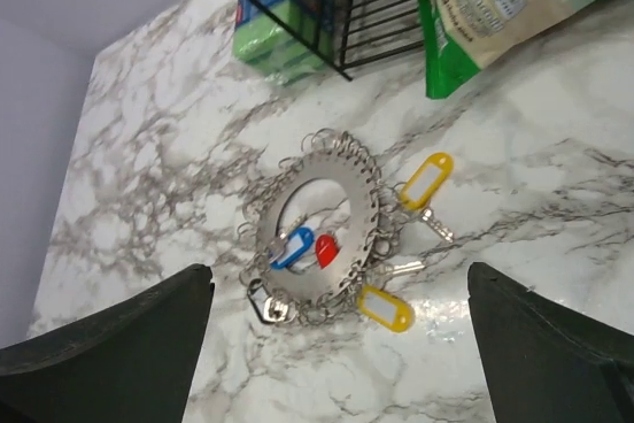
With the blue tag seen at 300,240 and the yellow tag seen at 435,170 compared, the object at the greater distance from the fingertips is the blue tag.
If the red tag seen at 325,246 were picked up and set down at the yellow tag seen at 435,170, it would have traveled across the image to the right.
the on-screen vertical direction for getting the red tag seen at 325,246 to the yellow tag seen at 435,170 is up
